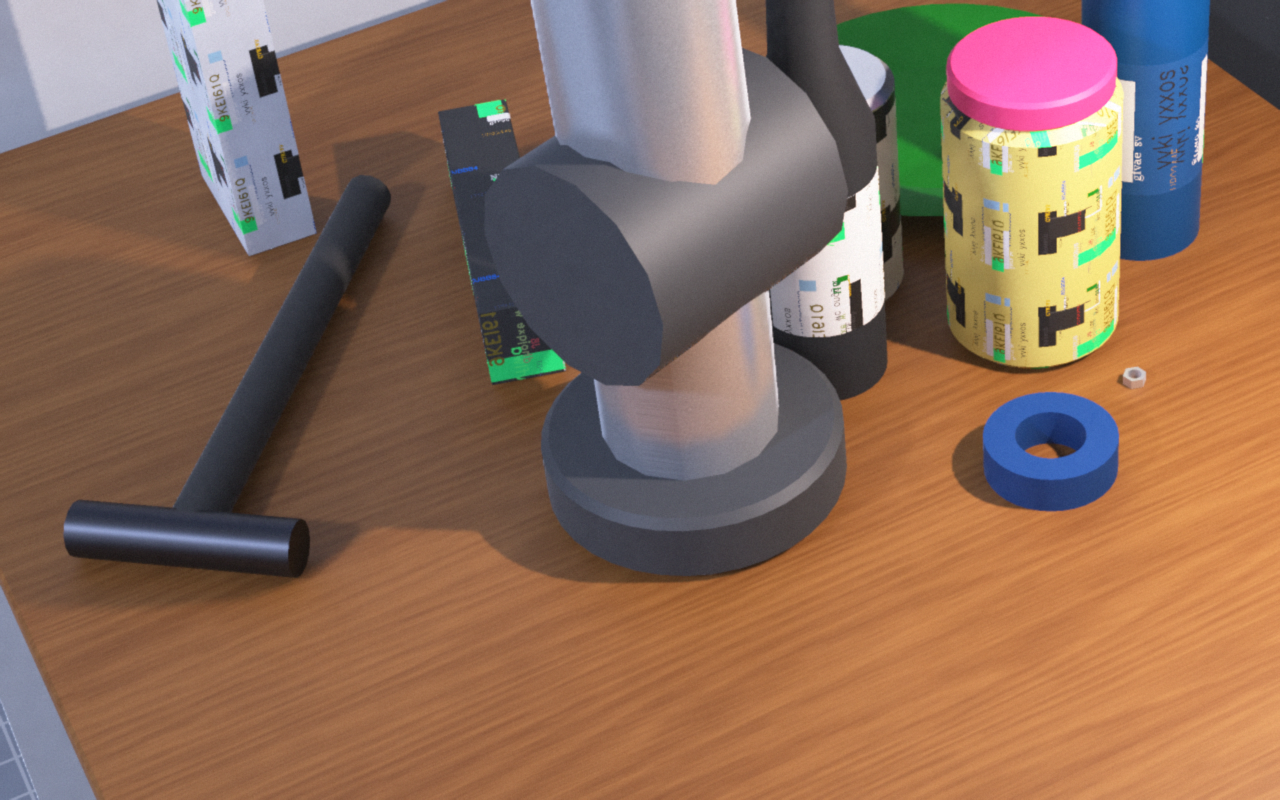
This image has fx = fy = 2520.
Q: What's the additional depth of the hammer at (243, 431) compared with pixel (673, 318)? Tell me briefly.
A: I'd say 176 mm.
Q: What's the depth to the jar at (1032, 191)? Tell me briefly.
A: That's 1132 mm.
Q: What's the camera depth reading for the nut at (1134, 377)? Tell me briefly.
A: 1192 mm from the camera.
